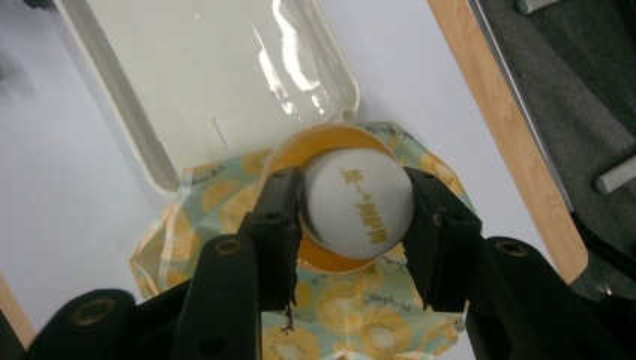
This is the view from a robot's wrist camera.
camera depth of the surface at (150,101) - 304 mm
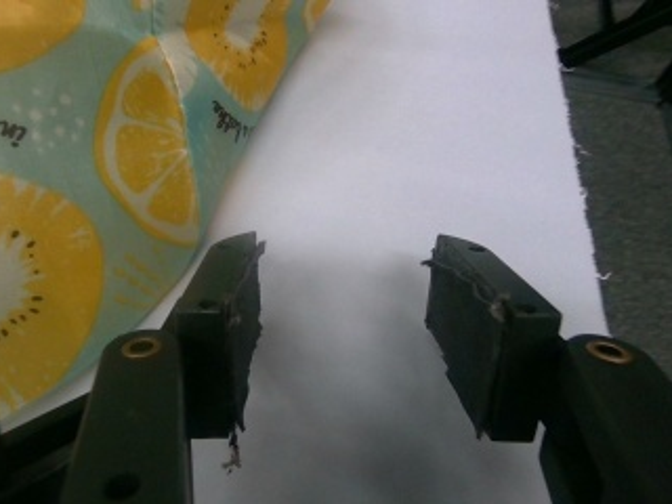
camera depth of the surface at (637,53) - 1234 mm
